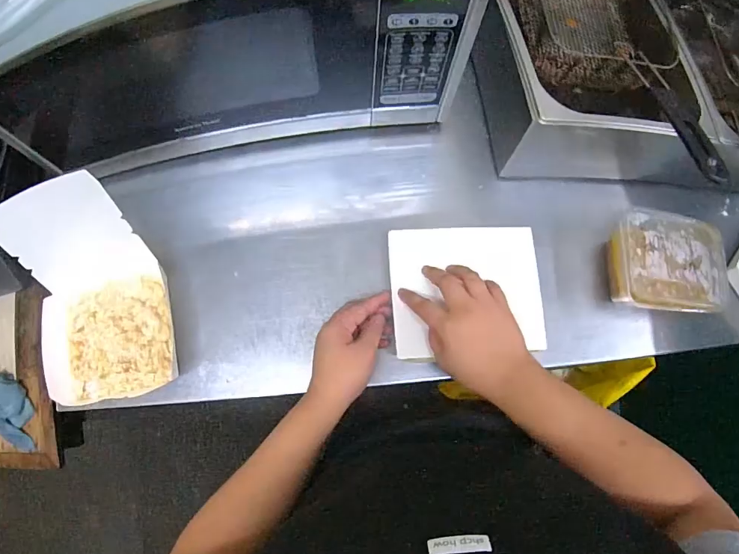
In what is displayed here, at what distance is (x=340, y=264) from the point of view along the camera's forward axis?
54.8cm

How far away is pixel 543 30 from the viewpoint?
20.86 inches

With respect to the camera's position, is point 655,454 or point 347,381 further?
point 347,381

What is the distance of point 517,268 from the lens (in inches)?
19.76

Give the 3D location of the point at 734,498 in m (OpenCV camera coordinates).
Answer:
(0.526, 0.287, 0.441)

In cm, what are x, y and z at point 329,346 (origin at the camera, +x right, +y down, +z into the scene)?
(-3.9, 6.7, 44.4)

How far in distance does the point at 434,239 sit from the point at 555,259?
17.0 centimetres

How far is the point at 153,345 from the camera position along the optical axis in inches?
19.43

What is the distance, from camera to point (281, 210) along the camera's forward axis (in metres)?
0.571

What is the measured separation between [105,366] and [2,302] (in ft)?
1.018

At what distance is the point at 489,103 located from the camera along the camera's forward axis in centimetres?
59.5

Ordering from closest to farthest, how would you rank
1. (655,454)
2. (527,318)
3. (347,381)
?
1. (655,454)
2. (347,381)
3. (527,318)

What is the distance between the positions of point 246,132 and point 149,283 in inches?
8.79

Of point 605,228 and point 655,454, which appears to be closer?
point 655,454

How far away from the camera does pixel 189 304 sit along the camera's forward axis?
539mm

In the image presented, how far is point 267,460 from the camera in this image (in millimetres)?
377

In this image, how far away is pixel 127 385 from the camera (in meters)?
0.484

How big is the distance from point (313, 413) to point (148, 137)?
41.6 cm

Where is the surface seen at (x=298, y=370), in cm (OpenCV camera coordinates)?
(-8.2, 10.7, 52.3)

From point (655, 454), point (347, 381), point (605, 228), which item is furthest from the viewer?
point (605, 228)

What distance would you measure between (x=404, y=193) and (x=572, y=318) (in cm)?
26.4

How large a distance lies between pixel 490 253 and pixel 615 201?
0.242 m

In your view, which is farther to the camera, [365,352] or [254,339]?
[254,339]
